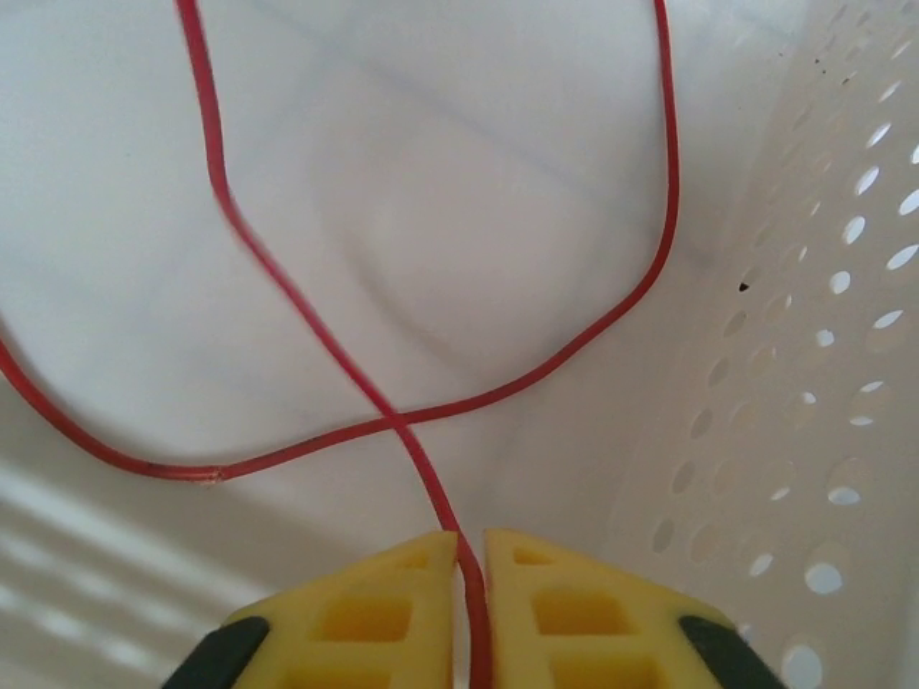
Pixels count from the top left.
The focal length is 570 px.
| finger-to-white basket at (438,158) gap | 4.5 inches |
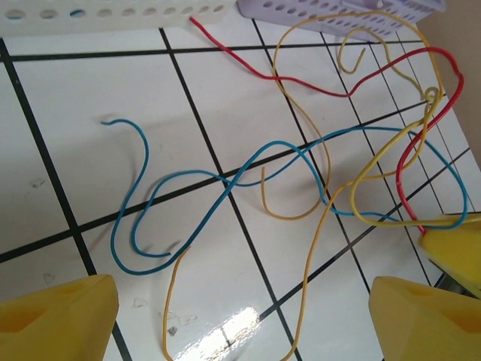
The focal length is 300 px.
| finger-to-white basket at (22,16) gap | 6.8 inches |
